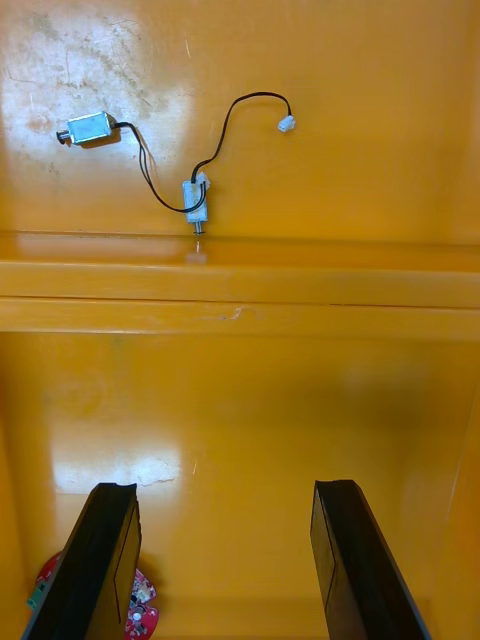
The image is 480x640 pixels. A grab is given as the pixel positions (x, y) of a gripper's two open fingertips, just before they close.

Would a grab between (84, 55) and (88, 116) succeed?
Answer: No

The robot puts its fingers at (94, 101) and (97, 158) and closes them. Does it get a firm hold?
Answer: Yes

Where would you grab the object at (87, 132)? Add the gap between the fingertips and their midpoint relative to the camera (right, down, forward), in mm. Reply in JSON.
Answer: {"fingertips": [[87, 94], [100, 164]], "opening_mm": 34, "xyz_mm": [-70, -92, 200]}

